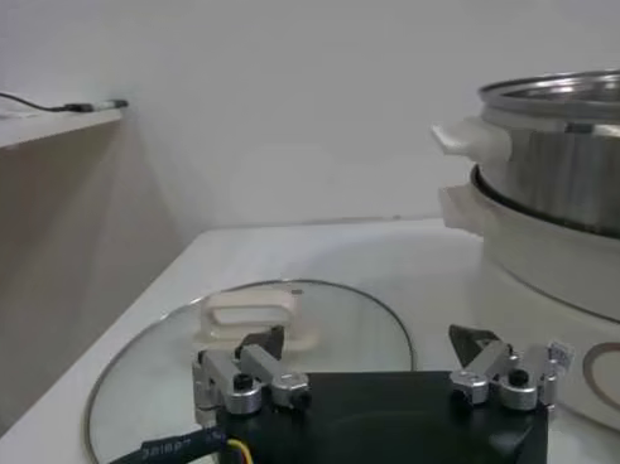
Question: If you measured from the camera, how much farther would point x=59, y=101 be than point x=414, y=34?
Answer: 12.4 cm

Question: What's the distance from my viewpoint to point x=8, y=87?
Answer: 69.8 cm

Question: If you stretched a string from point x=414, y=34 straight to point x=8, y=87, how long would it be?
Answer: 63.8 cm

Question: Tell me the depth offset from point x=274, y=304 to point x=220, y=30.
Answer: 25.7 cm

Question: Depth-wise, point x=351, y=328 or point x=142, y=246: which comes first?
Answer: point x=351, y=328

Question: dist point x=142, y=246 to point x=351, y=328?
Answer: 49.8 cm

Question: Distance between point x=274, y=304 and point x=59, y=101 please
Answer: 56.8 cm

